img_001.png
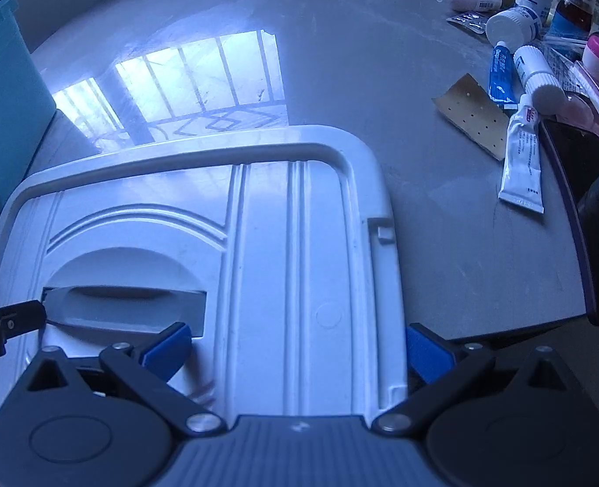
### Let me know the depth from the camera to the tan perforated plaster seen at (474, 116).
0.22 metres

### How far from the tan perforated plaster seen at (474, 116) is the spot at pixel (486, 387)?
0.22 metres

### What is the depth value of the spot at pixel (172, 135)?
0.25 metres

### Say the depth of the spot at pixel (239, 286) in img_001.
0.14 metres

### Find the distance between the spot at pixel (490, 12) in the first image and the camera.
0.29 metres

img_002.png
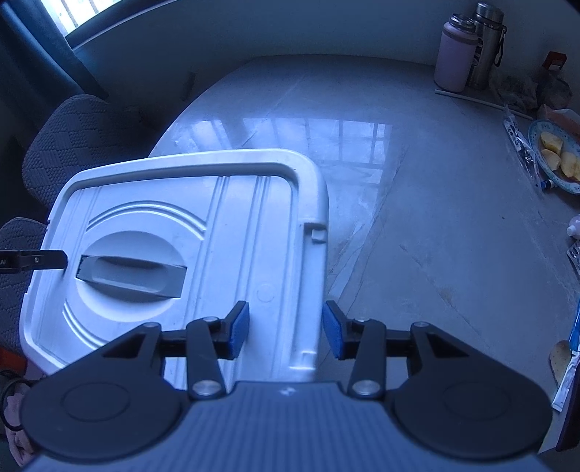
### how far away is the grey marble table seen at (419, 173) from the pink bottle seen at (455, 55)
0.33 metres

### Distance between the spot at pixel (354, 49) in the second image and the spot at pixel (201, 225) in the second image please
0.67 metres

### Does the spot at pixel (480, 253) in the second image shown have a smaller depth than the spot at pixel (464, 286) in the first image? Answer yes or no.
No

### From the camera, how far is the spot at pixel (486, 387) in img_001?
0.07 metres

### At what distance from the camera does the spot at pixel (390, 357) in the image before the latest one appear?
0.12 metres

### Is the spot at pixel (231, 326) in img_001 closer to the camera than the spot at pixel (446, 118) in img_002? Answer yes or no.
Yes

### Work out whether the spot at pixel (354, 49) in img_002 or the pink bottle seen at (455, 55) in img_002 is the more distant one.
The spot at pixel (354, 49) in img_002

